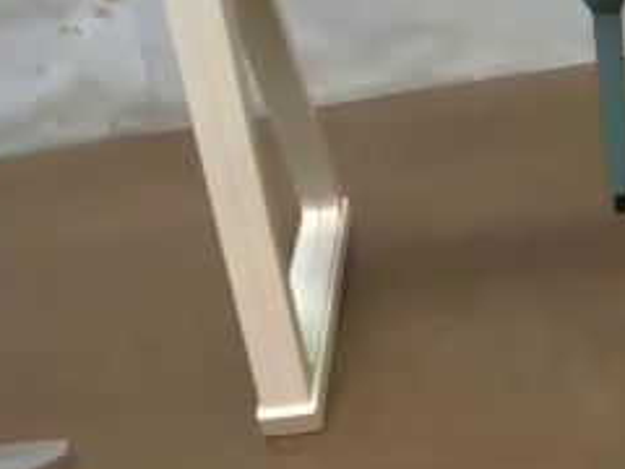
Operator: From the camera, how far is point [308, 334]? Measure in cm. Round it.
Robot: roughly 39 centimeters
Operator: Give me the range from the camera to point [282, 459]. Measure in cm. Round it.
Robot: roughly 35 centimeters
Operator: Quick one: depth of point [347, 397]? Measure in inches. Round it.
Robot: roughly 15 inches
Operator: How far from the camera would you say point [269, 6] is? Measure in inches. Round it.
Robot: roughly 15 inches
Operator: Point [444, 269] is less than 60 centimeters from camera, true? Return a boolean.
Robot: true
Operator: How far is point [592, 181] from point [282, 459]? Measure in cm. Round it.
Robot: roughly 24 centimeters
